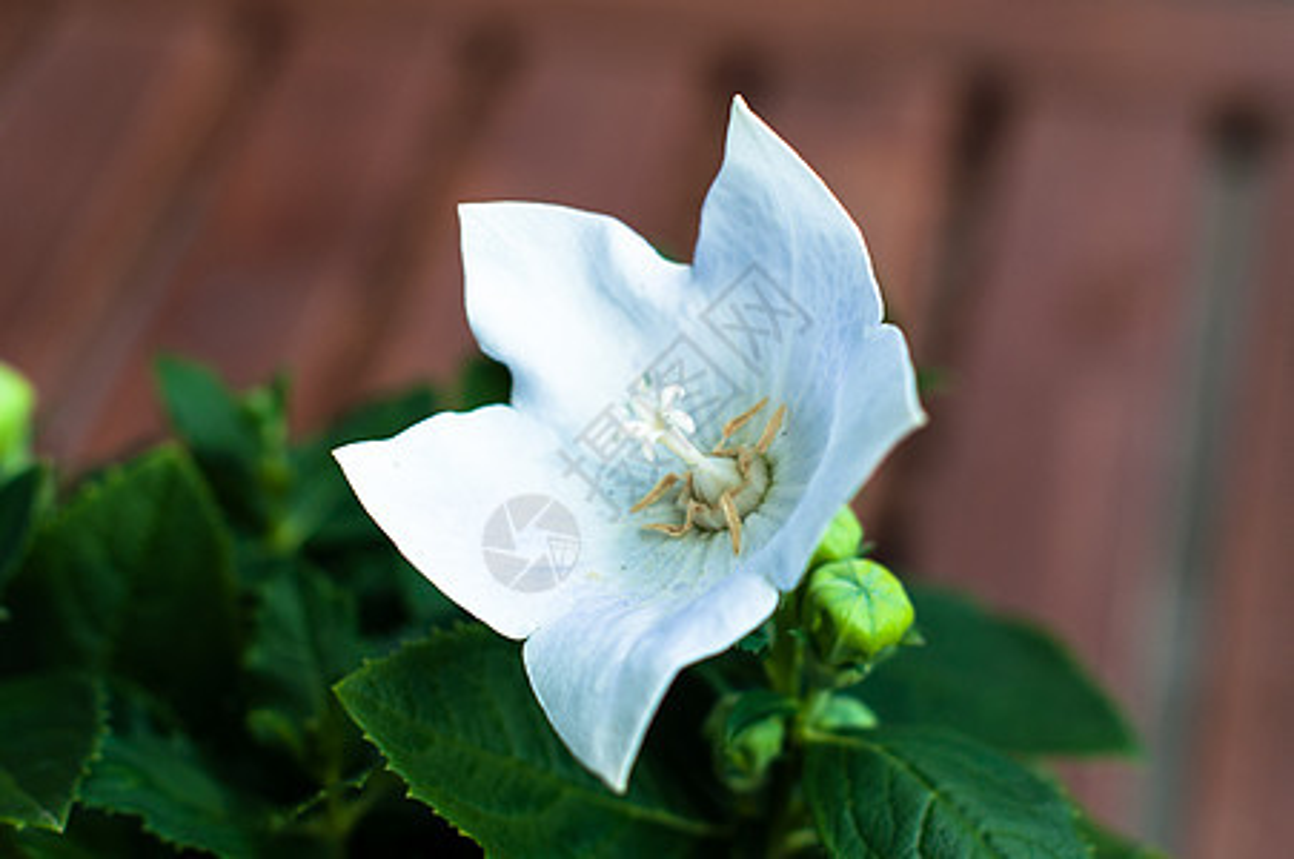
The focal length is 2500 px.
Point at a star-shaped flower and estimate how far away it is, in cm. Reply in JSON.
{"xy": [662, 387], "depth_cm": 23.0}
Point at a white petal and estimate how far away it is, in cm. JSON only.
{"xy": [840, 442], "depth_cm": 19.5}
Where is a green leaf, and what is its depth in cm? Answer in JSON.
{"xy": [994, 685], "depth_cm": 27.5}
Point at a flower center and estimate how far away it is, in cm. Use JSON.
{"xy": [705, 473], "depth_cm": 22.5}
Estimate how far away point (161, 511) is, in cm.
25.5
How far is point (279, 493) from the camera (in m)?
0.292
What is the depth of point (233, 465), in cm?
29.7
